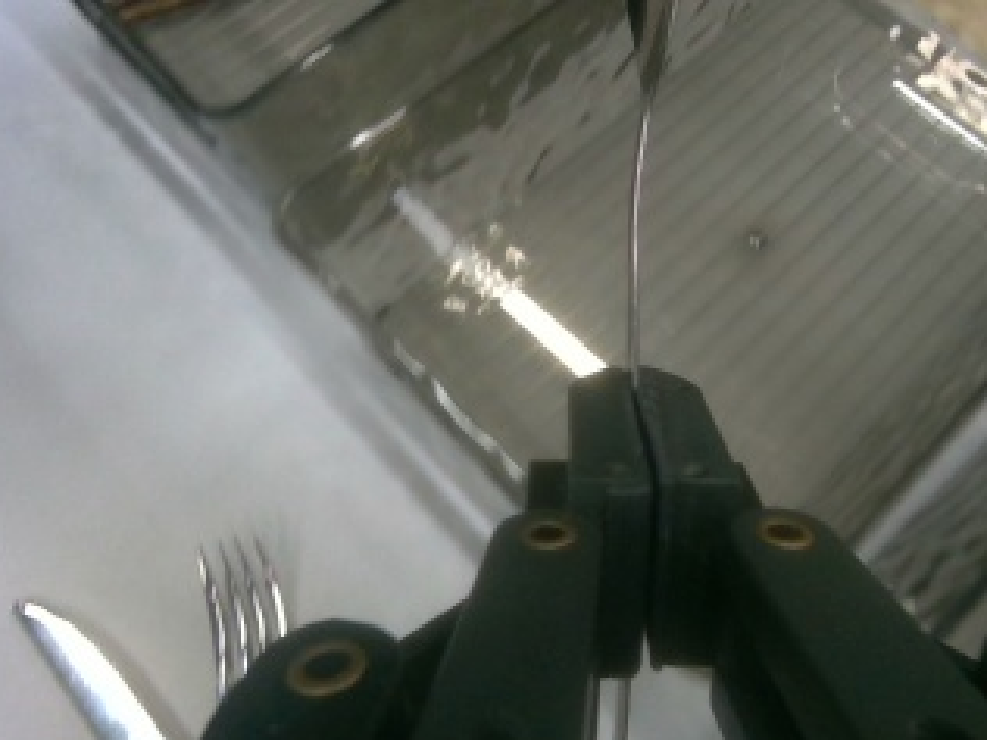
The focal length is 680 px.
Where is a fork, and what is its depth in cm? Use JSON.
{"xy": [245, 597], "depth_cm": 21.3}
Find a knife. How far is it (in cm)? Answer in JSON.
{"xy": [110, 707], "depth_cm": 20.3}
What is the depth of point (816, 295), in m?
0.246
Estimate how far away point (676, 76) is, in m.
0.276
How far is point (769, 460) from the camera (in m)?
0.227
